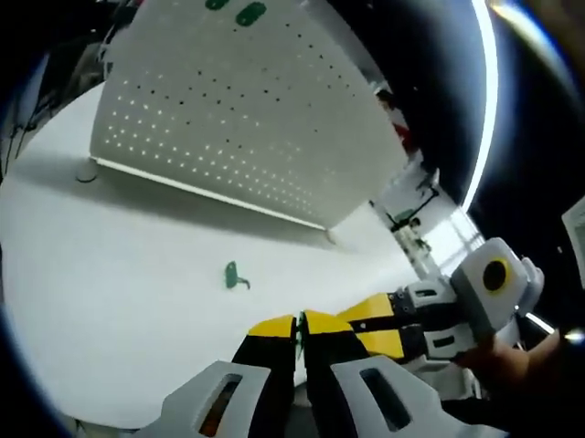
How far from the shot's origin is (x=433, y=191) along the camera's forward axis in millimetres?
1780

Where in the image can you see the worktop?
(110,302)

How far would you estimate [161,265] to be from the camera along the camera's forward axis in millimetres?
213

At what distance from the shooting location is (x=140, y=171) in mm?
257

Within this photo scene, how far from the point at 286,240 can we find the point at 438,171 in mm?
2095

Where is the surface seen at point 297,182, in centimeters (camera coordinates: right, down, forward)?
(0.5, -9.4, 43.6)

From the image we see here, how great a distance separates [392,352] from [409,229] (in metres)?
4.16

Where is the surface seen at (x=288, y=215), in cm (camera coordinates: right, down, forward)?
(-1.9, -2.0, 53.0)

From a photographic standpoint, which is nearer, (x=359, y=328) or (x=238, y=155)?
(x=359, y=328)

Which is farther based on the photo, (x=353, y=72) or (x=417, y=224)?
(x=417, y=224)

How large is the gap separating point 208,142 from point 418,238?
3.99m

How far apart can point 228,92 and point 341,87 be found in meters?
0.19

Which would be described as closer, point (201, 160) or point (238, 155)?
point (201, 160)

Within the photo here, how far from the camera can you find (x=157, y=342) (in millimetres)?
147

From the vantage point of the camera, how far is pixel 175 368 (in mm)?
139

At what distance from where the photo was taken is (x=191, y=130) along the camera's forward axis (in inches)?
9.82

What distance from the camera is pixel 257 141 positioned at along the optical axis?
0.32m

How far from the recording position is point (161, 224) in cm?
25.0
